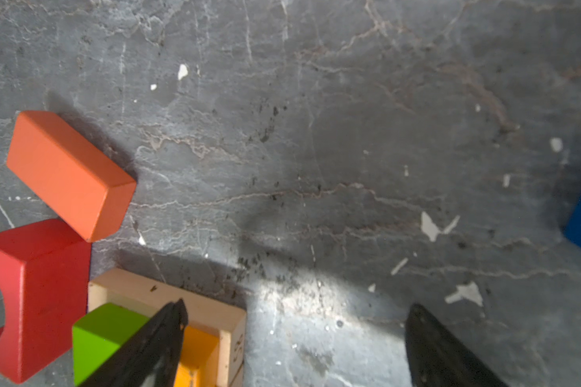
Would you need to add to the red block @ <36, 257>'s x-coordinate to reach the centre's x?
yes
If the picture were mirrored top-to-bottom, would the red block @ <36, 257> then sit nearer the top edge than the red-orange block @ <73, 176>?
yes
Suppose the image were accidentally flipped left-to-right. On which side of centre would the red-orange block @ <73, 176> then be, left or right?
right
